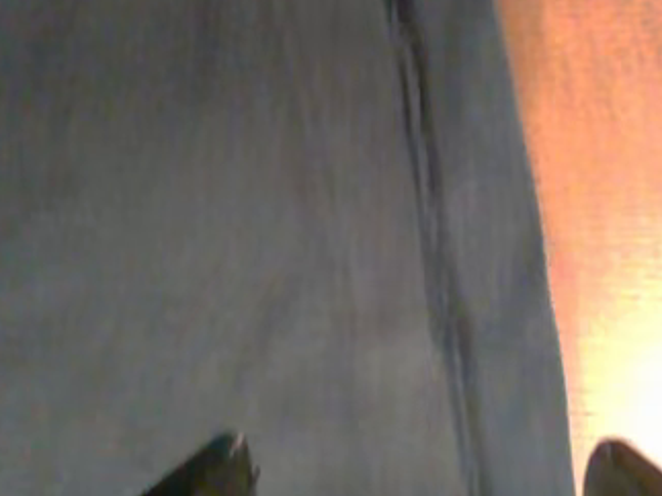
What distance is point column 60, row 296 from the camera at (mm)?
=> Close to 189 millimeters.
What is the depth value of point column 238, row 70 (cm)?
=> It's roughly 16.0 centimeters from the lens.
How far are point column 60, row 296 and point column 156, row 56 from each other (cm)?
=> roughly 7.1 centimeters
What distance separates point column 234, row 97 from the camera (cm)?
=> Around 16.2 centimeters.
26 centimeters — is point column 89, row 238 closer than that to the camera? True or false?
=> true
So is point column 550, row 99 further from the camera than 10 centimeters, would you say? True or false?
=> true
